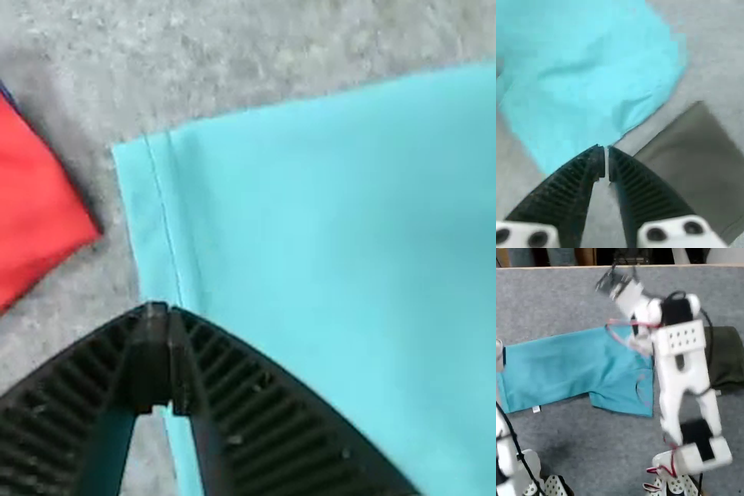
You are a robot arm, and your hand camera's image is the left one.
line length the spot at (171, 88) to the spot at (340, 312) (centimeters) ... 8.9
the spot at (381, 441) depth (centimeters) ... 20.9
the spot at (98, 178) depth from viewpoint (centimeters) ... 22.4
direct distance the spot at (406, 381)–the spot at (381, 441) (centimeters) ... 1.8
